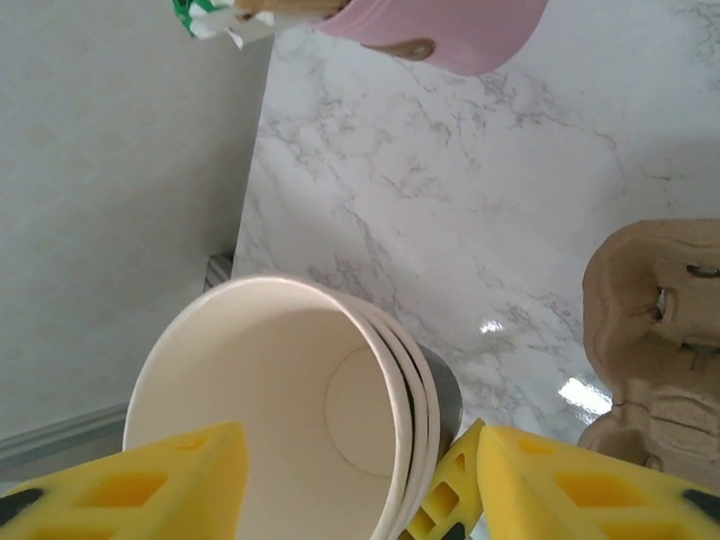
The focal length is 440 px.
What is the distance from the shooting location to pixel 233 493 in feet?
0.278

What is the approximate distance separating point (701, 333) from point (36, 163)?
62.1cm

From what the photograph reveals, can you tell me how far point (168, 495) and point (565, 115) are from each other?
1.076ft

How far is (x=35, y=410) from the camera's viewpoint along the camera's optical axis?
25.39 inches

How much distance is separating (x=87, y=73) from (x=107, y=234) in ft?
0.659

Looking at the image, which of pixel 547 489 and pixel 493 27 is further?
pixel 493 27

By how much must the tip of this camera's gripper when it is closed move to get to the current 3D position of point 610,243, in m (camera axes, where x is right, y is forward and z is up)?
(0.139, 0.153, 0.053)

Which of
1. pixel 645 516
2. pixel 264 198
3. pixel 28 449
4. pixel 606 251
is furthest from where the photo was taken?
pixel 28 449

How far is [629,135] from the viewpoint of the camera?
0.915 feet

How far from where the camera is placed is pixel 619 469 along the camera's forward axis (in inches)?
2.73

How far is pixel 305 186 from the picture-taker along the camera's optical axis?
0.518 meters

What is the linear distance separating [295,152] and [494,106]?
0.258 meters

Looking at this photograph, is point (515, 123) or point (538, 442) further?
point (515, 123)

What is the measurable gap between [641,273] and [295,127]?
1.293ft

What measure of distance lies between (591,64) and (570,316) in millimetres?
172

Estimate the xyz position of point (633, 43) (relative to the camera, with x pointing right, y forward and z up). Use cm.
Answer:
(17.0, 27.1, 14.3)

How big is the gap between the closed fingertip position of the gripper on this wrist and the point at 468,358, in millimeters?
311

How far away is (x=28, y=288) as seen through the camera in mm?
549

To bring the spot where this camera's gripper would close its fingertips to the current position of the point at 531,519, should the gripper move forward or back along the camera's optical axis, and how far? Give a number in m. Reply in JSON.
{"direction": "back", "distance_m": 0.028}

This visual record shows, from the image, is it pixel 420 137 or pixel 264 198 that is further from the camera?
pixel 264 198

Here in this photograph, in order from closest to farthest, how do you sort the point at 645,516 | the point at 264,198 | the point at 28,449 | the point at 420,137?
the point at 645,516
the point at 420,137
the point at 264,198
the point at 28,449

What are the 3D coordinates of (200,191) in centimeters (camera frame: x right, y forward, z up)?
(-23.0, 63.9, 11.8)

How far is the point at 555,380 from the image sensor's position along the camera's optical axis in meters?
0.333

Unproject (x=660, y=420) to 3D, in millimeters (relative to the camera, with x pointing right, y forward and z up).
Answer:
(164, 239, -80)

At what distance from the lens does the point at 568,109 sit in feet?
0.993

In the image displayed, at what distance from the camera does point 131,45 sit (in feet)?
1.584

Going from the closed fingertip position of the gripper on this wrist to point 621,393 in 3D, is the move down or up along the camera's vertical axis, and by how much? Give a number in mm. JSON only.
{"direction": "down", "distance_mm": 33}
